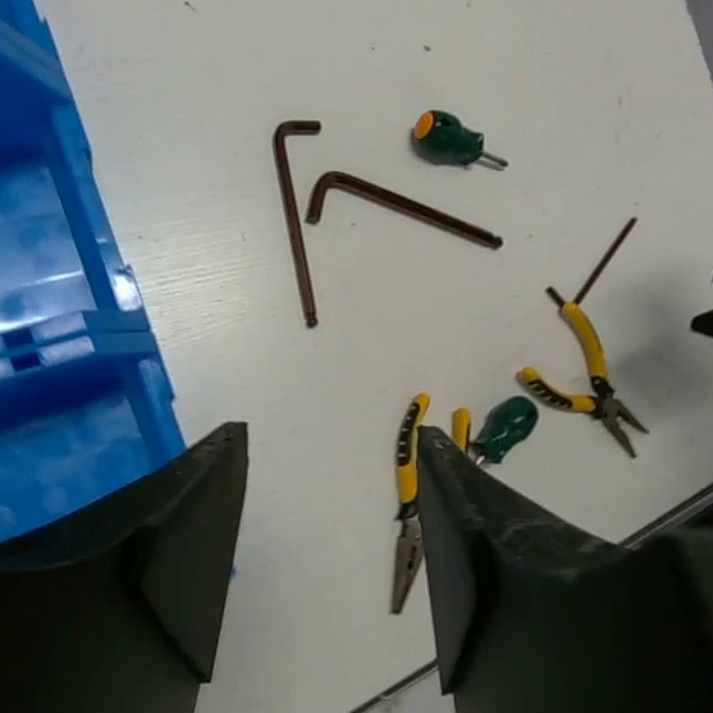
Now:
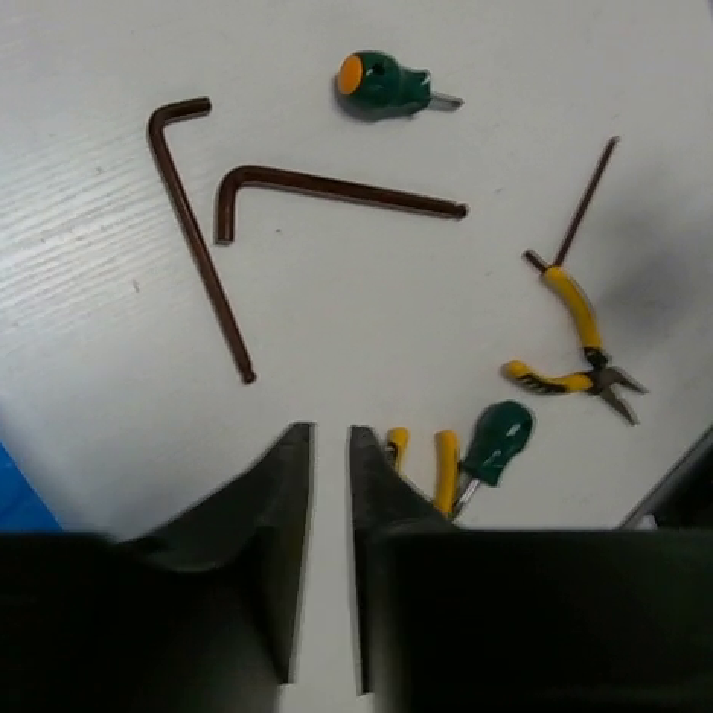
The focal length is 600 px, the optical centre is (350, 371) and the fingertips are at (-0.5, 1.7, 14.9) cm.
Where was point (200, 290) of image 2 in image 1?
[288, 250]
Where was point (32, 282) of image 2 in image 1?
[175, 216]
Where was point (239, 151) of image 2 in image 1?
[335, 162]
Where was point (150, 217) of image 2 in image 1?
[263, 192]
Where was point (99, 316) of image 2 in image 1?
[215, 250]
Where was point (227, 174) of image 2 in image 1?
[323, 175]
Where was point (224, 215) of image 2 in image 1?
[316, 203]
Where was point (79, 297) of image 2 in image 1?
[204, 234]
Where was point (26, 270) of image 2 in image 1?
[172, 207]
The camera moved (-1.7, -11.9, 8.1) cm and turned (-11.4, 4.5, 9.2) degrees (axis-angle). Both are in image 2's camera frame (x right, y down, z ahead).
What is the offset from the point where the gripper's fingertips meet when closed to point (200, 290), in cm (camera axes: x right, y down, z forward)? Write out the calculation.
Match in image 1: (288, 250)
Lens distortion: small
Corrected for the turn = (288, 250) rotated by (11.4, -4.5, -9.2) degrees = (204, 133)
Parallax in y = 133 - 290 = -157 px
Pixels from centre = 133 - 371 = -238 px
Depth = (focal length · move down - pixels from centre · move ahead) / parallax = (600 · (-11.9) - (-238) · 8.1) / (-157) = (-7140 - (-1927.8)) / (-157) = -5212.2 / (-157) = 33.2 cm
Right of the camera = (x - centre x) · depth / focal length = (200 - 350) · 33.2 / 600 = -8.3 cm
Down from the camera = (y - centre y) · depth / focal length = (290 - 371) · 33.2 / 600 = -4.5 cm
Offset = (right, down, depth) - fingertips = (-8.3, -4.5, 33.2) - (-0.5, 1.7, 14.9) = (-7.8, -6.2, 18.3) cm
Between the fingers? no
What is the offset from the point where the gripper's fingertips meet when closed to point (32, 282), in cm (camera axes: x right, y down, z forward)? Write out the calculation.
Match in image 1: (175, 216)
Lens distortion: small
Corrected for the turn = (175, 216) rotated by (11.4, -4.5, -9.2) degrees = (72, 112)
Parallax in y = 112 - 282 = -170 px
Pixels from centre = 112 - 371 = -259 px
Depth = (focal length · move down - pixels from centre · move ahead) / parallax = (600 · (-11.9) - (-259) · 8.1) / (-170) = (-7140 - (-2097.9)) / (-170) = -5042.1 / (-170) = 29.7 cm
Right of the camera ≈ -16.0 cm
Down from the camera ≈ -4.4 cm
Offset = (right, down, depth) - fingertips = (-16.0, -4.4, 29.7) - (-0.5, 1.7, 14.9) = (-15.5, -6.1, 14.8) cm
Between the fingers? no
